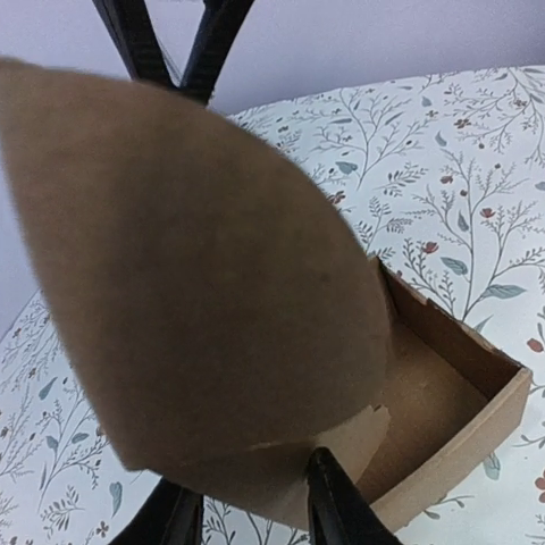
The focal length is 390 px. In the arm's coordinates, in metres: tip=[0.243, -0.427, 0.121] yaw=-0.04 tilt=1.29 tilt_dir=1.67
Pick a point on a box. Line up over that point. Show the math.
Box: at (455, 392)
Going straight down, the gripper lands at: (356, 522)
Error right in the picture ≈ 0.065 m
Error up in the picture ≈ 0.054 m
Picture right, in the arm's axes = (cos(yaw), sin(yaw)) = (cos(-0.04), sin(-0.04)) = (0.999, -0.040)
Picture up, in the arm's axes = (-sin(yaw), cos(yaw)) = (0.040, 0.999)
Move = error right × picture right + error up × picture up = 0.065 × (0.999, -0.040) + 0.054 × (0.040, 0.999) = (0.067, 0.051) m
New position = tip + move = (0.243, -0.427) + (0.067, 0.051) = (0.310, -0.376) m
Distance to move = √(0.067² + 0.051²) = 0.084 m
Already lined up (within 0.02 m)? 0.084 ≥ 0.02, so no
